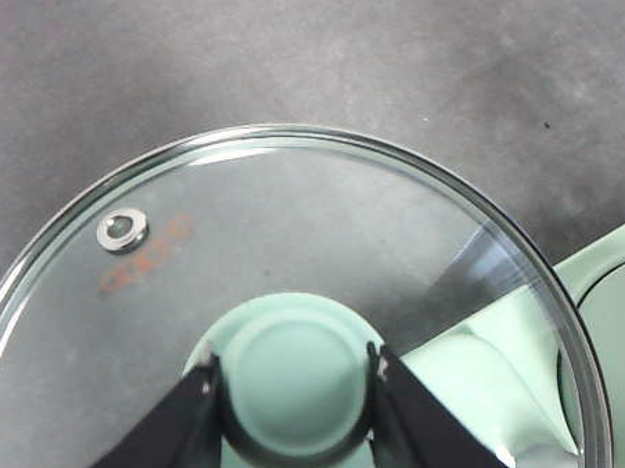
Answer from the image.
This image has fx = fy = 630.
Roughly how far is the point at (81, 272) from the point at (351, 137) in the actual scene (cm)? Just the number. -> 8.2
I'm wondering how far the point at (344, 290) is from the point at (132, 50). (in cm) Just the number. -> 22.3
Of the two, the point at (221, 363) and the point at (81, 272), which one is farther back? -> point at (81, 272)
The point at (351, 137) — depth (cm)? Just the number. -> 17.9
